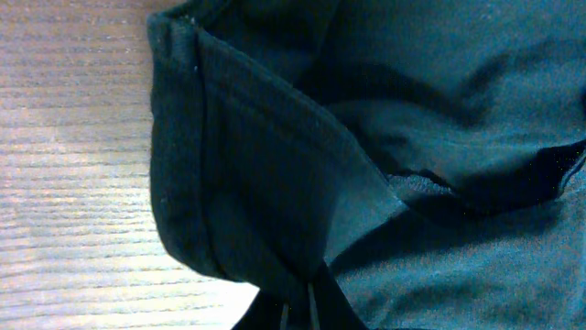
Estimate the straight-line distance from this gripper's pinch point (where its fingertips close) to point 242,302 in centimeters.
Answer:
4.9

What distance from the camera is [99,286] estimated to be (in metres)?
0.120

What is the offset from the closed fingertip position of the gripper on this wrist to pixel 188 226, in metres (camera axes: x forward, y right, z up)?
(0.010, -0.037, 0.012)

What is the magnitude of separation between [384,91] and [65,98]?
0.341 feet

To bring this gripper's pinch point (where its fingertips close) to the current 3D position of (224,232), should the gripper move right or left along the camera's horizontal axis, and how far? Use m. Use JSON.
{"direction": "left", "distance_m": 0.024}

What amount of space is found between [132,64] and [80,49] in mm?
15

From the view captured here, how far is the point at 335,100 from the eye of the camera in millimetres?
101

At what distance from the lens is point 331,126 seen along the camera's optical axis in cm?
10.2

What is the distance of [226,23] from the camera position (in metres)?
0.088

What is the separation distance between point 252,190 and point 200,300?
60 mm

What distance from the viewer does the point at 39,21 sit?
0.086m

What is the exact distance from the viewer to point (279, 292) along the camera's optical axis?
0.224 feet

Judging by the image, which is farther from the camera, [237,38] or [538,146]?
[538,146]

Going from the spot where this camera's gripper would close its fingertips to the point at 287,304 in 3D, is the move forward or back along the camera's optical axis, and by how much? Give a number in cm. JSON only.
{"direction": "back", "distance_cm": 2.5}

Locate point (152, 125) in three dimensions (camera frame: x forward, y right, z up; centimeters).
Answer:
(9.9, -4.8, 1.4)

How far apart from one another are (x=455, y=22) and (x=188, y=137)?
0.094 m

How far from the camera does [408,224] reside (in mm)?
123

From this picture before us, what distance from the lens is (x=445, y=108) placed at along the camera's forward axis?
10.4cm

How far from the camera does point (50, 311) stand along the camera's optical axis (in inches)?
4.80

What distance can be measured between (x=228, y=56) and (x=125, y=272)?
0.310ft

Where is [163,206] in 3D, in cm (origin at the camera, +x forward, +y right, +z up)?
(10.5, -4.7, -1.5)

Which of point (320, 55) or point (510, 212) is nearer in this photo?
point (320, 55)

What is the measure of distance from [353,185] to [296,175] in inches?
0.93

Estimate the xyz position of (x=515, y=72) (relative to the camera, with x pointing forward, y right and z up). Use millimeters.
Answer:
(103, 77, 32)
